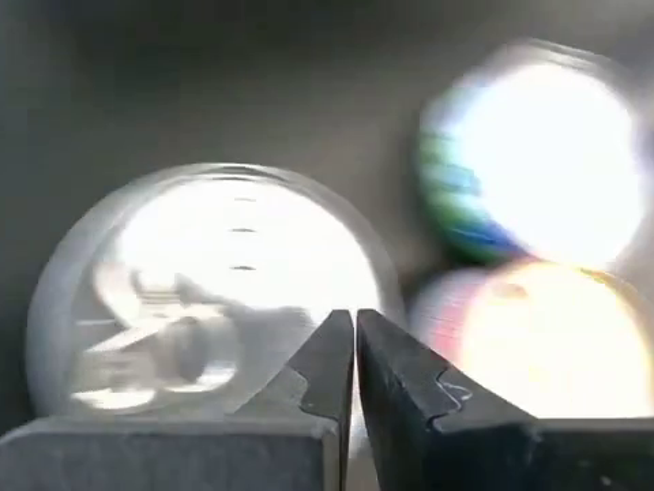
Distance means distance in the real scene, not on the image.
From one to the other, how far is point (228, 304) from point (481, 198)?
0.090m

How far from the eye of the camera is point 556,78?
0.519 ft

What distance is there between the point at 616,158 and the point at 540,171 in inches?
1.78

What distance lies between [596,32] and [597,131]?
99 millimetres

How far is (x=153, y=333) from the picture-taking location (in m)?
0.115

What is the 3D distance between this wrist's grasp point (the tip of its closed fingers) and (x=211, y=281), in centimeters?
4.1

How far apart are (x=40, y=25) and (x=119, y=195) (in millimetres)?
53

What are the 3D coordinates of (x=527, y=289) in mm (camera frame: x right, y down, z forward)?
(59, 13, 132)

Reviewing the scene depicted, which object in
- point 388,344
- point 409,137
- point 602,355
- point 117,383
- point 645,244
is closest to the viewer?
point 388,344

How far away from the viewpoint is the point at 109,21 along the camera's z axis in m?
0.130

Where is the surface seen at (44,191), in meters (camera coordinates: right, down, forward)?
(-0.079, -0.015, 0.120)

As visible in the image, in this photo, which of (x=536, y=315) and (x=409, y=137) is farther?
(x=409, y=137)

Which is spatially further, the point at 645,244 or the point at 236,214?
the point at 645,244

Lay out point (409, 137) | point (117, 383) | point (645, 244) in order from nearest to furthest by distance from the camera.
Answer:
point (117, 383), point (409, 137), point (645, 244)

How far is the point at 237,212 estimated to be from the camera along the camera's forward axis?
0.126 metres

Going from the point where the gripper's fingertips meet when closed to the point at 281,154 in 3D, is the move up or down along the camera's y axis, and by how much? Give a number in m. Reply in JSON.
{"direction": "up", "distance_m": 0.051}

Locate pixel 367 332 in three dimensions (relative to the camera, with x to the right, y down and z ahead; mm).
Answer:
(8, 18, 90)

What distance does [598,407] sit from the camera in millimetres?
134

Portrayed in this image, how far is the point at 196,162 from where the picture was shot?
0.452ft

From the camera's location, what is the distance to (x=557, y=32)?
0.710 feet

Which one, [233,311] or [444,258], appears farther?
[444,258]

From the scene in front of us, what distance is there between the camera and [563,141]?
0.155 meters

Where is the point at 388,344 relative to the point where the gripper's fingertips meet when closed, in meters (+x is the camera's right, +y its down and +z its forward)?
(0.005, -0.001, -0.026)

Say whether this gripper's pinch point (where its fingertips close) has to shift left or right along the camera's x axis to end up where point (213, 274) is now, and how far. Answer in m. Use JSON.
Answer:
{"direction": "left", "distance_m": 0.038}

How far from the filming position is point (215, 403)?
117 millimetres

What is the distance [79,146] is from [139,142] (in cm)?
1.6

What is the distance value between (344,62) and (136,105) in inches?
2.97
